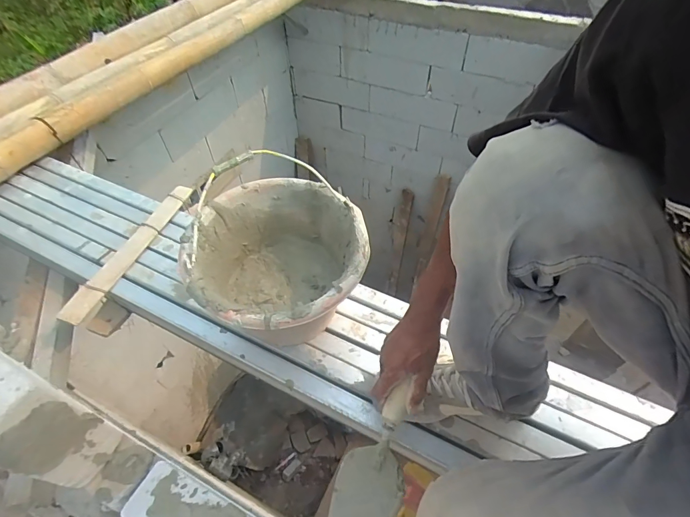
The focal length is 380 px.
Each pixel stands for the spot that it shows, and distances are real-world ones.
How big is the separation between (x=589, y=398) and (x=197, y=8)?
1691mm

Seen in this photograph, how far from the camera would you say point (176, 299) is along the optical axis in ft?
2.481

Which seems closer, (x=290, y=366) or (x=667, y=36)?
(x=667, y=36)

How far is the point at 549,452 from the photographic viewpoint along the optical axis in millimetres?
584

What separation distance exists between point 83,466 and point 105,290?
14.91 inches

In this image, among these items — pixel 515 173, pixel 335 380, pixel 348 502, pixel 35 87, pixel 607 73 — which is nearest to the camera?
pixel 607 73

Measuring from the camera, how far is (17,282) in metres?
1.485

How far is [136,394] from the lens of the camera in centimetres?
242.8

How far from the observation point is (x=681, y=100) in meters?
0.194

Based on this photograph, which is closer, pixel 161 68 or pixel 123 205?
pixel 123 205

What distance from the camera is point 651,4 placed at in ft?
0.622

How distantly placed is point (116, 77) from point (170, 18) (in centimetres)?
36.2

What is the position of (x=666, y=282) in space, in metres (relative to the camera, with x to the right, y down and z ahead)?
(0.241, 0.018, 0.287)

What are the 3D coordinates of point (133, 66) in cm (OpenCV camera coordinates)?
(-63.5, -57.4, 115.0)

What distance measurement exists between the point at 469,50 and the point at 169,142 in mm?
1859

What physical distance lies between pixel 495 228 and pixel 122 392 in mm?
2619

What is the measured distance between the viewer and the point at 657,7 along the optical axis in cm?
18.7

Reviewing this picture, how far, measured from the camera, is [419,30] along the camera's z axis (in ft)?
7.882

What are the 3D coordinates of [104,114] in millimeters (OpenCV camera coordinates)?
(-690, -414, 1102)

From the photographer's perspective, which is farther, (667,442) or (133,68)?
(133,68)

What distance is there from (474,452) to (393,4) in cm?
250.4

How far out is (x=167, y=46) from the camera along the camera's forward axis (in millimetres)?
1258

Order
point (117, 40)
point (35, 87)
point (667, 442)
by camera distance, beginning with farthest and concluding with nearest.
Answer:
point (117, 40)
point (35, 87)
point (667, 442)
